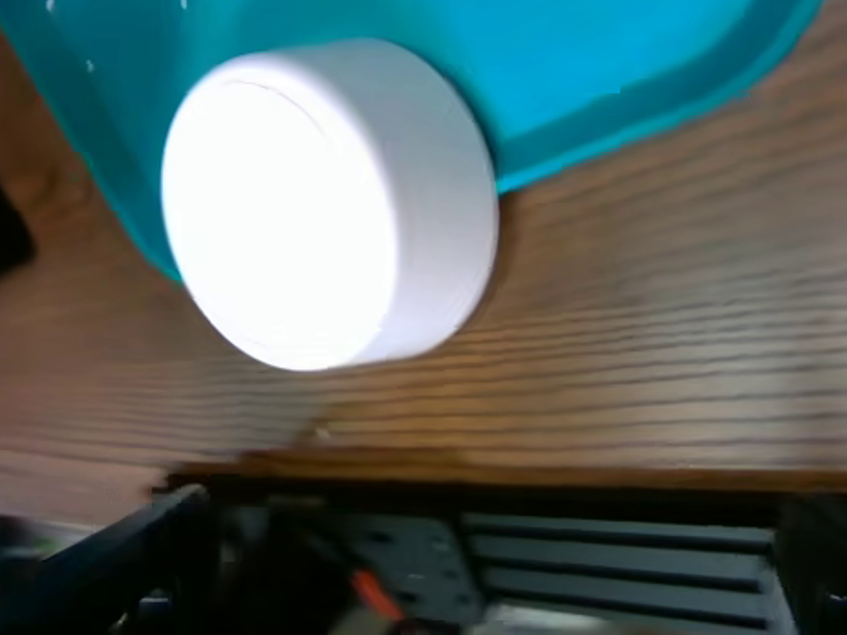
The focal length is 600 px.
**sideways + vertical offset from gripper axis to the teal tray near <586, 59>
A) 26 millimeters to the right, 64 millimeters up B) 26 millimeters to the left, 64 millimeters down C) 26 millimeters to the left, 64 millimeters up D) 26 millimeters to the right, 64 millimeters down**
A

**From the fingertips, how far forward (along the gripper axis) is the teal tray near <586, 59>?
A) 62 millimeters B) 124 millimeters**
B

